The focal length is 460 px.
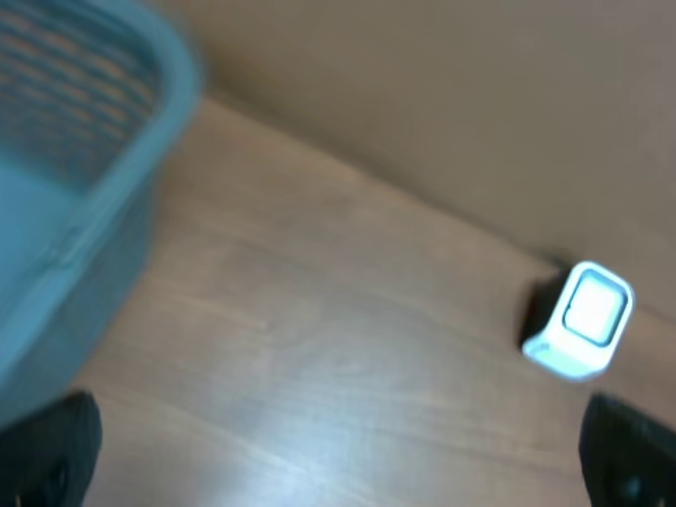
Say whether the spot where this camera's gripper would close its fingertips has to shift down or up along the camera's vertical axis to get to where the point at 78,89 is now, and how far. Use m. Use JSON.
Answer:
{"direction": "up", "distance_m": 0.159}

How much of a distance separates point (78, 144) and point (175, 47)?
0.591 ft

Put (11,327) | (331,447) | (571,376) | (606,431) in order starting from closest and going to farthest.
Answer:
(606,431), (11,327), (331,447), (571,376)

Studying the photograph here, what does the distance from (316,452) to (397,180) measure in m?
0.369

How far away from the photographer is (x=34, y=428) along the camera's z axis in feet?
0.246

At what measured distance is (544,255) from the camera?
0.671 meters

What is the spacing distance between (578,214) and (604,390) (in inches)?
9.48

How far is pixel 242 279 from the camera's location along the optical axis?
529 millimetres

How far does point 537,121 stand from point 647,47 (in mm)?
120

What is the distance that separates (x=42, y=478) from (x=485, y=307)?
1.925 ft

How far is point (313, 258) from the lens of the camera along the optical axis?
1.856 ft

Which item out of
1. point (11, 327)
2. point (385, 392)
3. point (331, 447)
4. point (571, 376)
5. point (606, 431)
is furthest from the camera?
point (571, 376)

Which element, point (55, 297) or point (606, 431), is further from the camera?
point (55, 297)

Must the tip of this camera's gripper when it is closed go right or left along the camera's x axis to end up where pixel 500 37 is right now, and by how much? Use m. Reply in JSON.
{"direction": "right", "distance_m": 0.157}

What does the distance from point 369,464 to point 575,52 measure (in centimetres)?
45.7

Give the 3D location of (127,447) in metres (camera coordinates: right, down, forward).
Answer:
(-0.201, 0.185, 0.430)

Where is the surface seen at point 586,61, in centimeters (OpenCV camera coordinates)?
(23.2, -17.9, 42.5)

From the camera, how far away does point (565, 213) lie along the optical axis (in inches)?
23.28

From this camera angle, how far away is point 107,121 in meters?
0.366

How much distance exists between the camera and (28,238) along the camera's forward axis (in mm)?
468

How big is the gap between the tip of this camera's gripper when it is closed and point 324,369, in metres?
0.430

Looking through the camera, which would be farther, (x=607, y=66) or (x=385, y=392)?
(x=385, y=392)

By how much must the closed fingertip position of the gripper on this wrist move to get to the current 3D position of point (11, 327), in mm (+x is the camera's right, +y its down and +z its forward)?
(-152, 1, 117)

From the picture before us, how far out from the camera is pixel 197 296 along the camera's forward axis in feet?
1.662

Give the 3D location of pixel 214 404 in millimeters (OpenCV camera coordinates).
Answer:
(-126, 156, 467)

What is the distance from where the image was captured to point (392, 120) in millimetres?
569

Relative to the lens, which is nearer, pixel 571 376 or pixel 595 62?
pixel 595 62
